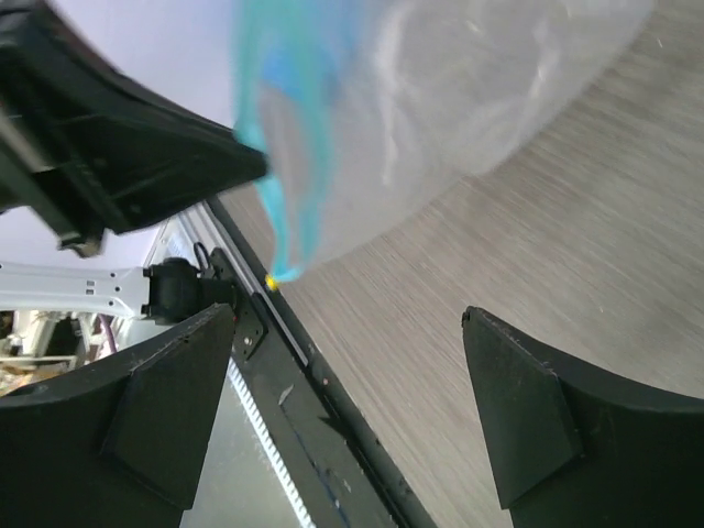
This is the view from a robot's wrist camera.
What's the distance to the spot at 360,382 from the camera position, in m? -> 0.487 meters
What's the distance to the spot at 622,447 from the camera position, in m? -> 0.062 meters
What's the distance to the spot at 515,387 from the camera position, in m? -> 0.102 meters
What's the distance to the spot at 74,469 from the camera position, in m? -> 0.067 meters
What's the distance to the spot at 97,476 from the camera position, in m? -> 0.073 meters
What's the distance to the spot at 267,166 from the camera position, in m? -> 0.236 meters
